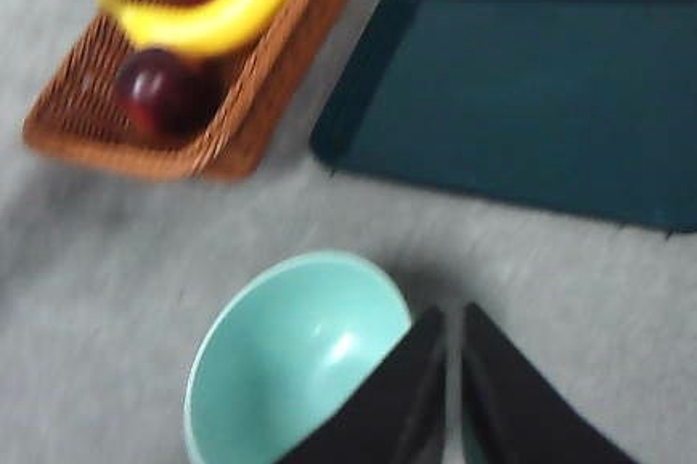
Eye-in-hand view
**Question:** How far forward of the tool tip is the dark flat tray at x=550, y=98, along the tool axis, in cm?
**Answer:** Approx. 31.0cm.

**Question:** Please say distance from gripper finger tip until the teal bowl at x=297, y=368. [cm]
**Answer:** Approx. 28.7cm.

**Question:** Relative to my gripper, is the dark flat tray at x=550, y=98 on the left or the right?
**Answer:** Right.

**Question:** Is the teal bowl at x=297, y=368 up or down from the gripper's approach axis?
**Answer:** Down.

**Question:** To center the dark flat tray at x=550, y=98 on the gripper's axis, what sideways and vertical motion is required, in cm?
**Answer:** Right 6.0cm / down 5.3cm.

